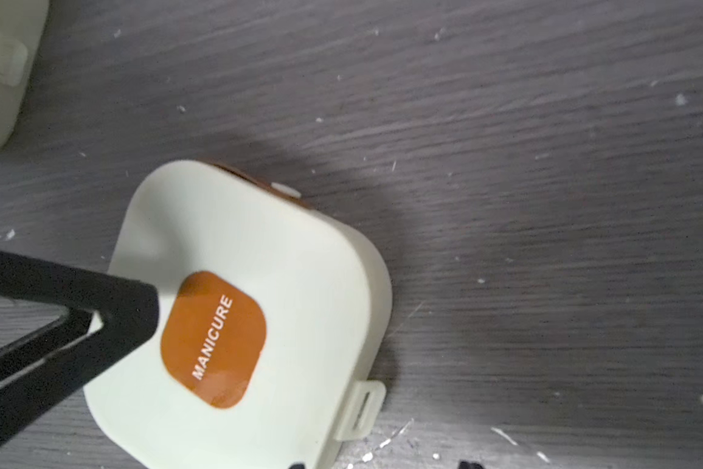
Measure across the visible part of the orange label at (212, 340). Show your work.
True span ~ 3.8 cm
Endpoints: (191, 392), (235, 286)
Apparent span = sqrt((235 - 191)**2 + (392 - 286)**2) = 115 px
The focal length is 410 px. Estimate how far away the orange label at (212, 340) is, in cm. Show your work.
Distance = focal length * true span / apparent span = 410 * 3.8 / 115 = 13.5 cm
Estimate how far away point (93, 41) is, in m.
0.199
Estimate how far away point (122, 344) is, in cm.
11.9
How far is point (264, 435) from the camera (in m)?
0.133
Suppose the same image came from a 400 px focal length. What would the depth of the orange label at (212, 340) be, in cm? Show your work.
Distance = focal length * true span / apparent span = 400 * 3.8 / 115 = 13.2 cm
